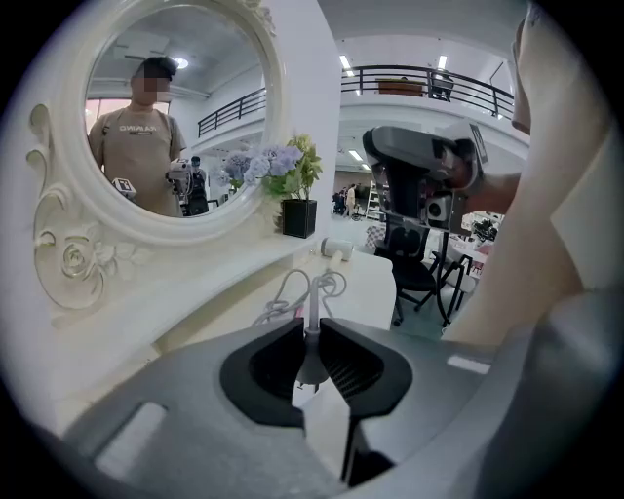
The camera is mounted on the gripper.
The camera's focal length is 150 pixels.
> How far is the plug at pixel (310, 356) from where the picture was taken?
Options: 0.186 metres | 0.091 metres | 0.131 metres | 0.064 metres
0.091 metres
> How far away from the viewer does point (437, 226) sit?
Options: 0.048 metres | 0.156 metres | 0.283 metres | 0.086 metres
0.156 metres
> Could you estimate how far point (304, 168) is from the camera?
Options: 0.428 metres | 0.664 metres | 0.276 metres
0.428 metres
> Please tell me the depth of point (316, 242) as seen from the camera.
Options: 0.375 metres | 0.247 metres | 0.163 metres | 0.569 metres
0.569 metres
